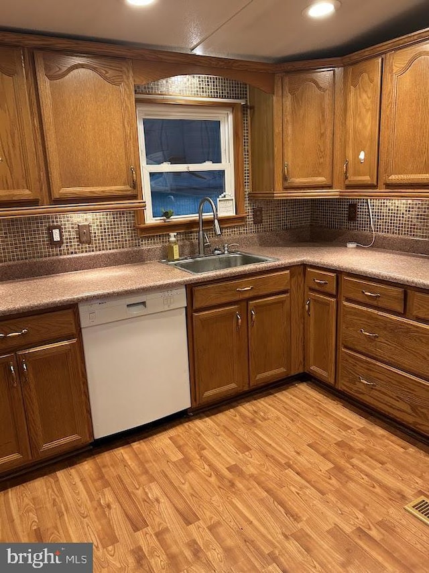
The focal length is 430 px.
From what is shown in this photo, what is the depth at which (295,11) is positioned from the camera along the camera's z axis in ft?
7.08

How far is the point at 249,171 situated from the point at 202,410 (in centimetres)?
176

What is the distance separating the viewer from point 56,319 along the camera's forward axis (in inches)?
84.0

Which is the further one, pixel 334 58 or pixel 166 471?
pixel 334 58

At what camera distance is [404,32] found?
8.25ft

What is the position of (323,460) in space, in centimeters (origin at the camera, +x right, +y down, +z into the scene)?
(57, 90, 226)

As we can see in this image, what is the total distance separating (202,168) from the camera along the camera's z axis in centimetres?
313

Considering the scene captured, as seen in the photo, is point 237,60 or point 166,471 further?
point 237,60

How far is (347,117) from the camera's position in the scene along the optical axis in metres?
2.78

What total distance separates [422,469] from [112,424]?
5.33 feet

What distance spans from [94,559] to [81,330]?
1011 millimetres

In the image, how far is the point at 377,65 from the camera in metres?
2.54

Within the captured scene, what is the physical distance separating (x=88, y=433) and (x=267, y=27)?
2391mm

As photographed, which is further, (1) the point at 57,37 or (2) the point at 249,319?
(2) the point at 249,319

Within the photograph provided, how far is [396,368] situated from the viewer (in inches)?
95.0

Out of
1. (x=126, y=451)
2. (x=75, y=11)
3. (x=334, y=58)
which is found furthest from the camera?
(x=334, y=58)

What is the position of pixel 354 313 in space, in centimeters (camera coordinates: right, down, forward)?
(84, 16, 260)

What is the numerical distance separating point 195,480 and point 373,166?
6.81 feet

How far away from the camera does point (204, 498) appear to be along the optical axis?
2035 millimetres

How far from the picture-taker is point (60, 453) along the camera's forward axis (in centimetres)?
231

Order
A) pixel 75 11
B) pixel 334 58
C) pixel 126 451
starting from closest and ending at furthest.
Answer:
1. pixel 75 11
2. pixel 126 451
3. pixel 334 58

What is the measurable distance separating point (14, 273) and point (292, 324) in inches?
70.2

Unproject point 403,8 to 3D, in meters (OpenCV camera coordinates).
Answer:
(0.96, -1.40, 2.19)
